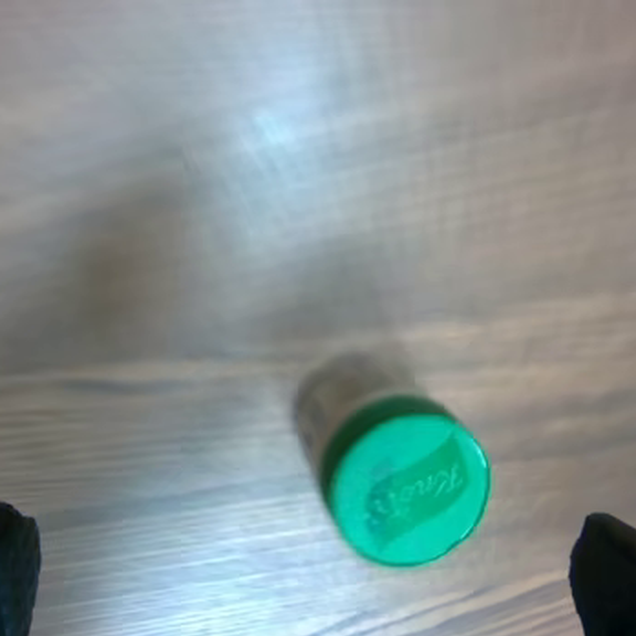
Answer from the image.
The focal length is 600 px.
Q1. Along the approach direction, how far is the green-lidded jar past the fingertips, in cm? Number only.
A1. 10.7

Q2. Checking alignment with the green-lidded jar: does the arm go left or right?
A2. right

